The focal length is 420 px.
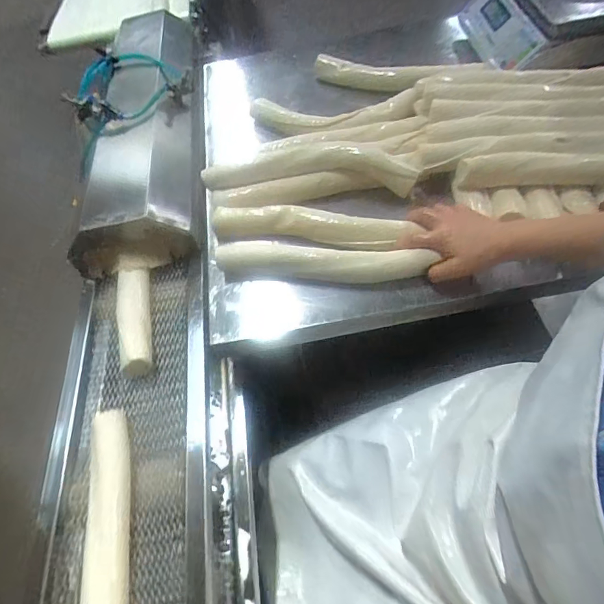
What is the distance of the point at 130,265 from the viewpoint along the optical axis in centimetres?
66.8

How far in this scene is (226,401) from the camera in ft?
2.326

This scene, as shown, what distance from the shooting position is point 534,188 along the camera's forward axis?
0.631 meters

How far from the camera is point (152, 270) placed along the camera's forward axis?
2.288ft

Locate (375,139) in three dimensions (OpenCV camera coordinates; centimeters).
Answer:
(12.9, -28.5, 74.2)

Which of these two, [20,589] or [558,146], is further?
[20,589]

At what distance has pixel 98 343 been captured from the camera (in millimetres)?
653

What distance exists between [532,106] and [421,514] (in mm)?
634

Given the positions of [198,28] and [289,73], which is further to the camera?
[198,28]

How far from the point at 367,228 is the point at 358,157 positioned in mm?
131

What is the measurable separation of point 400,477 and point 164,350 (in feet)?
1.252

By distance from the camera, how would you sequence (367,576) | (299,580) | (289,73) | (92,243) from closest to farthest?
(367,576) → (299,580) → (92,243) → (289,73)

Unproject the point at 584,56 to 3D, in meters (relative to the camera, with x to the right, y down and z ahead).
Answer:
(0.470, -0.410, 0.702)

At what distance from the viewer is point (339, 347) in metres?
0.719

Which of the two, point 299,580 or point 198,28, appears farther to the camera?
point 198,28

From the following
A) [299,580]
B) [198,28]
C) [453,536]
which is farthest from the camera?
[198,28]

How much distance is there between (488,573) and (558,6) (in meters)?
0.959

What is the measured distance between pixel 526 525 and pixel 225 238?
1.859 feet

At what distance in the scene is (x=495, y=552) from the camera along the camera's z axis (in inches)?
14.93

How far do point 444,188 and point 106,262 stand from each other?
57.0 cm

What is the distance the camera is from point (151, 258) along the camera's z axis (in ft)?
2.254

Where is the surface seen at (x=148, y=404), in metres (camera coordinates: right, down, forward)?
(-0.216, 0.145, 0.593)

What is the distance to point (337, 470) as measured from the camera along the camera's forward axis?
0.618m
